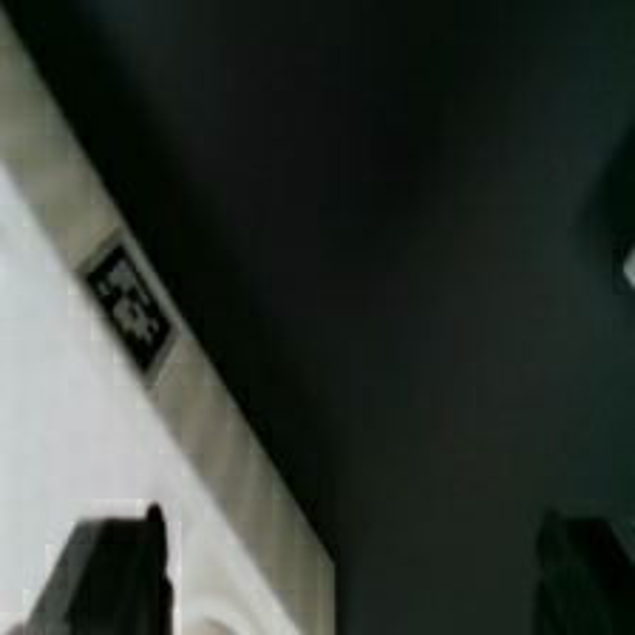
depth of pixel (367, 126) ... 13.1 centimetres.
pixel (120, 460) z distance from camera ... 14.8 centimetres.
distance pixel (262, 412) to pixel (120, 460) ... 4.8 centimetres.
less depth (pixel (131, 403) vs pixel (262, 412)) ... Pixel (131, 403).
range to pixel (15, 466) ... 14.8 centimetres.
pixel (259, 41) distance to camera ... 12.7 centimetres.
